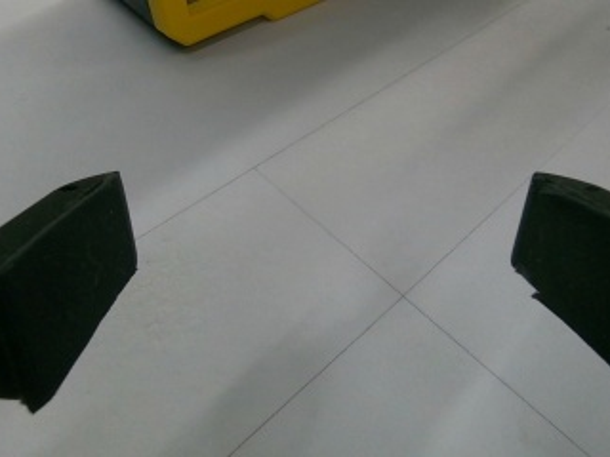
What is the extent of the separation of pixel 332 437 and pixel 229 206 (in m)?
0.104

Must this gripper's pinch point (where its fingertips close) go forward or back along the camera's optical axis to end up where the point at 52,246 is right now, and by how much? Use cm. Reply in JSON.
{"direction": "back", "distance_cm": 4.1}

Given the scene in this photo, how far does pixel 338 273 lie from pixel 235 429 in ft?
0.221

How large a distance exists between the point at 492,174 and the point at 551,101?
0.241 feet

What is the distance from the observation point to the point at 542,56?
0.846ft

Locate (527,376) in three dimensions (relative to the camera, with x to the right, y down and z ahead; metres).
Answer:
(0.074, 0.050, 0.140)

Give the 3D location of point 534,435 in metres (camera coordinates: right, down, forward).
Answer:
(0.071, 0.064, 0.129)

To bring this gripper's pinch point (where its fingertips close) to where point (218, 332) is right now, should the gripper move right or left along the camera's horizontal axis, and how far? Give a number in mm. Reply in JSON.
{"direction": "left", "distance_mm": 34}

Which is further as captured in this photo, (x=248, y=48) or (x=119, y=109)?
(x=248, y=48)

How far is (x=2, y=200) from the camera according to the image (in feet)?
0.619

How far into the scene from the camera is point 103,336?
0.488 ft

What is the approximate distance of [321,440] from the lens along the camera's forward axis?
128mm

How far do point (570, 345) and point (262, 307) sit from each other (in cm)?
11.0

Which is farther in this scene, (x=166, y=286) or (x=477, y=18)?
(x=477, y=18)

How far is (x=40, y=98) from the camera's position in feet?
0.778

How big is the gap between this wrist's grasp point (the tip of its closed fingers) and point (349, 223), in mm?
74

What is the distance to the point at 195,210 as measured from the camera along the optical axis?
18.5 centimetres

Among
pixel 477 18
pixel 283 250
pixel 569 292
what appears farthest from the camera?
pixel 477 18

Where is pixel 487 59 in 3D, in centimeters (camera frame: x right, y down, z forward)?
(11.2, -10.4, 25.6)

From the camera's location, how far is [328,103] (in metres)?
0.231

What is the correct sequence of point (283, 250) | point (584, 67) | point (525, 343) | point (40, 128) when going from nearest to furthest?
point (525, 343), point (283, 250), point (40, 128), point (584, 67)

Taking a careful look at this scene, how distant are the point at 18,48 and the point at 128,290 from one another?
220mm

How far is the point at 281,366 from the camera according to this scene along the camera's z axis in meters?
0.142

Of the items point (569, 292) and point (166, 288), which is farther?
point (166, 288)

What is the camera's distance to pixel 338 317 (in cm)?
15.3

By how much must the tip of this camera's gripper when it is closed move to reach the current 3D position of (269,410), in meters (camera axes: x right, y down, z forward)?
(-0.014, 0.064, 0.026)
